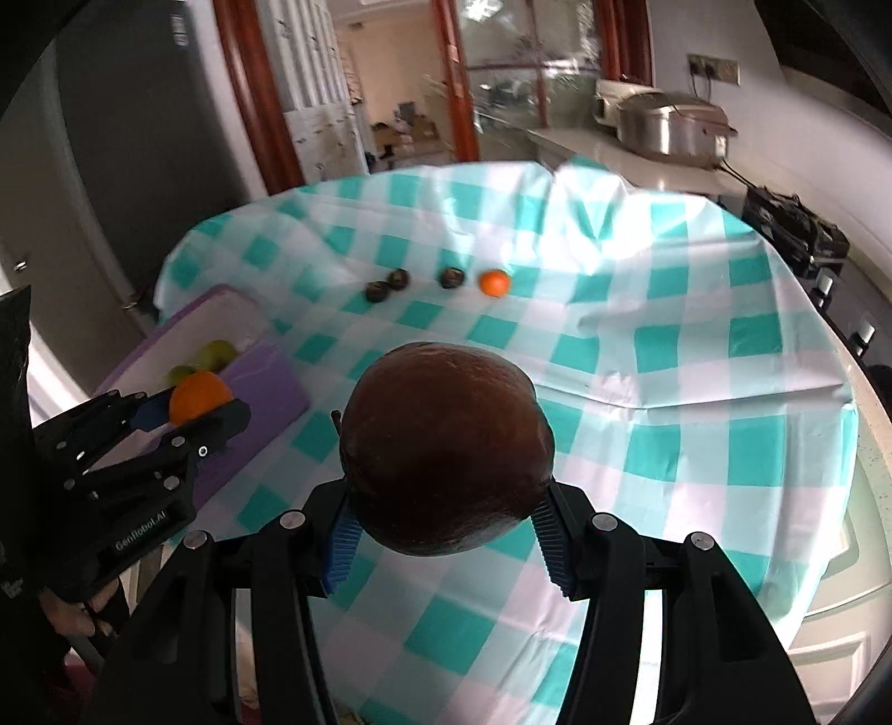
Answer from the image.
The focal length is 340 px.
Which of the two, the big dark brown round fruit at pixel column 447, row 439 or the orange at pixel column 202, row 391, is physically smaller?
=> The orange.
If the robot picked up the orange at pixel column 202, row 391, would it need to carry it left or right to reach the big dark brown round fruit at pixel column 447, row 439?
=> Right.
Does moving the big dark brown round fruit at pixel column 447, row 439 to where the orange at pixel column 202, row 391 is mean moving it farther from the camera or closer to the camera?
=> Farther.
